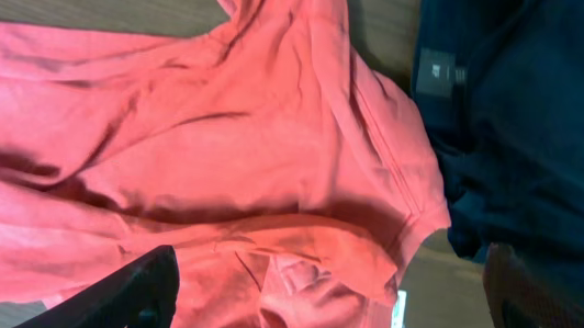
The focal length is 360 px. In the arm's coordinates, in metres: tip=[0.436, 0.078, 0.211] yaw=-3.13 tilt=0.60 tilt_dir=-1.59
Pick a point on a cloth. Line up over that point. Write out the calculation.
Cloth: pixel (225, 144)
Going straight down, the gripper lands at: (323, 229)
Error right in the image ≈ -0.088 m
Error up in the image ≈ 0.071 m
Image right, in the arm's axes = (cos(yaw), sin(yaw)) = (cos(-3.13), sin(-3.13)) = (-1.000, -0.012)
Image up, in the arm's axes = (-sin(yaw), cos(yaw)) = (0.012, -1.000)
Move = error right × image right + error up × image up = -0.088 × (-1.000, -0.012) + 0.071 × (0.012, -1.000) = (0.089, -0.070) m
New position = tip + move = (0.436, 0.078) + (0.089, -0.070) = (0.525, 0.008) m
Distance to move = √(0.089² + (-0.070)²) = 0.113 m
Lined up before moving (within 0.02 m)? 0.113 ≥ 0.02, so no
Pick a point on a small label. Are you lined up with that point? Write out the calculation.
Small label: pixel (399, 309)
Going straight down, the gripper lands at: (323, 229)
Error right in the image ≈ 0.066 m
Error up in the image ≈ -0.070 m
Image right, in the arm's axes = (cos(yaw), sin(yaw)) = (cos(-3.13), sin(-3.13)) = (-1.000, -0.012)
Image up, in the arm's axes = (-sin(yaw), cos(yaw)) = (0.012, -1.000)
Move = error right × image right + error up × image up = 0.066 × (-1.000, -0.012) + (-0.070) × (0.012, -1.000) = (-0.067, 0.069) m
New position = tip + move = (0.436, 0.078) + (-0.067, 0.069) = (0.369, 0.147) m
Distance to move = √((-0.067)² + 0.069²) = 0.096 m
Lined up (within 0.02 m)? 0.096 ≥ 0.02, so no
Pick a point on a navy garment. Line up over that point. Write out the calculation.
Navy garment: pixel (557, 18)
Going straight down, the gripper lands at: (323, 229)
Error right in the image ≈ 0.168 m
Error up in the image ≈ 0.153 m
Image right, in the arm's axes = (cos(yaw), sin(yaw)) = (cos(-3.13), sin(-3.13)) = (-1.000, -0.012)
Image up, in the arm's axes = (-sin(yaw), cos(yaw)) = (0.012, -1.000)
Move = error right × image right + error up × image up = 0.168 × (-1.000, -0.012) + 0.153 × (0.012, -1.000) = (-0.166, -0.155) m
New position = tip + move = (0.436, 0.078) + (-0.166, -0.155) = (0.270, -0.077) m
Distance to move = √((-0.166)² + (-0.155)²) = 0.227 m
Lined up before moving (within 0.02 m)? 0.227 ≥ 0.02, so no
